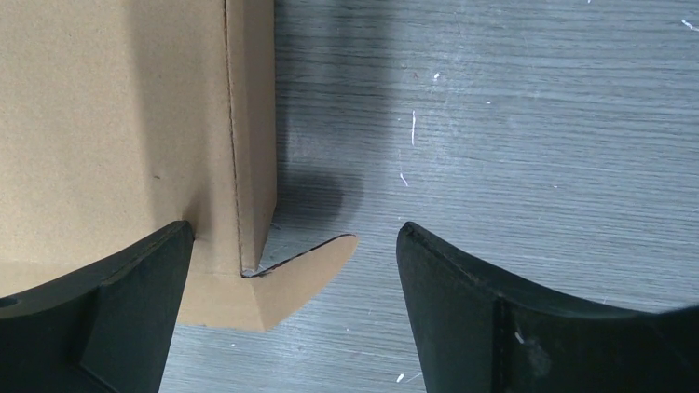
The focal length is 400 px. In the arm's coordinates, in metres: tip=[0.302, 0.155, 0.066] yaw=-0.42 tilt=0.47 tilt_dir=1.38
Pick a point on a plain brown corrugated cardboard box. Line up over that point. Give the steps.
Plain brown corrugated cardboard box: at (90, 88)
Going straight down, the gripper lands at: (305, 171)
Gap right in the image ~ -0.063 m
Gap up in the image ~ 0.052 m
Image right, in the arm's axes = (cos(yaw), sin(yaw)) = (cos(-0.42), sin(-0.42)) = (0.913, -0.408)
Image up, in the arm's axes = (-sin(yaw), cos(yaw)) = (0.408, 0.913)
Move = gap right * image right + gap up * image up = -0.063 * (0.913, -0.408) + 0.052 * (0.408, 0.913) = (-0.036, 0.073) m
Target = tip + move = (0.302, 0.155) + (-0.036, 0.073) = (0.266, 0.228) m
Length of the move = sqrt((-0.036)**2 + 0.073**2) = 0.081 m
Lined up before the move (within 0.02 m)? 0.081 >= 0.02, so no
